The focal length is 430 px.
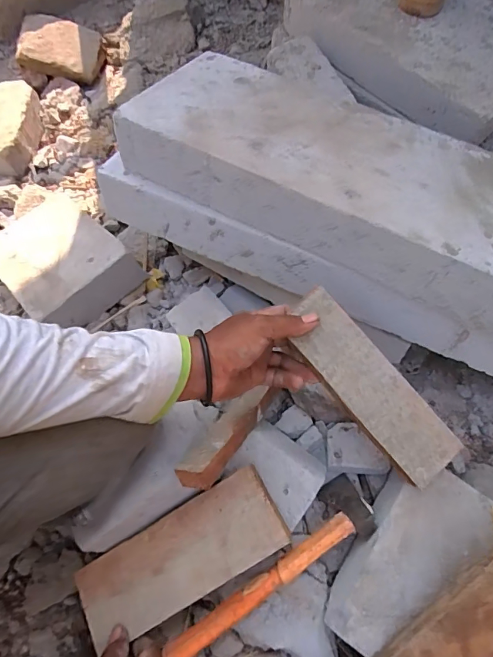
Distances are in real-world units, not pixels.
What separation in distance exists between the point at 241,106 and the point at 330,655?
2.048 ft

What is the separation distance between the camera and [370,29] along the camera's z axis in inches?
24.69

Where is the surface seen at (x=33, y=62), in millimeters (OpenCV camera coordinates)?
(-458, -576, 920)

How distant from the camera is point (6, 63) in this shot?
36.43 inches

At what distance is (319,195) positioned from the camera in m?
0.428

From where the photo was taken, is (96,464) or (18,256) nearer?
(96,464)

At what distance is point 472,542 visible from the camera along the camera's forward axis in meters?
0.451

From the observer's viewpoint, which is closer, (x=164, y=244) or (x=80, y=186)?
(x=164, y=244)

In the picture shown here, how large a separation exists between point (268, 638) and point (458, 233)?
0.471 metres

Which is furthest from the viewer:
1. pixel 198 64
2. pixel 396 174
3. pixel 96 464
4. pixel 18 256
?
pixel 18 256

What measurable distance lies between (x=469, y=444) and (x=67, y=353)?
537 millimetres

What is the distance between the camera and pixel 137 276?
682mm

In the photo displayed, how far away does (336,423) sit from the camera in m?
0.568

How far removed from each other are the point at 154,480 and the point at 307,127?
1.422ft

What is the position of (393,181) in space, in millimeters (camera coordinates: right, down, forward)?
(158, -158, 445)

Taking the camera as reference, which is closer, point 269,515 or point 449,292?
point 449,292

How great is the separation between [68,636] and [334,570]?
324mm

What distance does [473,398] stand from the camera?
616 mm

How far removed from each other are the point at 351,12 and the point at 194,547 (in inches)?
30.69

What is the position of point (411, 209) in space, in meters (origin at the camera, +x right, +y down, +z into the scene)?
(0.168, -0.121, 0.420)

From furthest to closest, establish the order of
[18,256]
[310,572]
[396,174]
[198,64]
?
1. [18,256]
2. [198,64]
3. [310,572]
4. [396,174]

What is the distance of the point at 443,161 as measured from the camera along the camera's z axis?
0.470 meters

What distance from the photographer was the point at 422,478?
44.9 centimetres
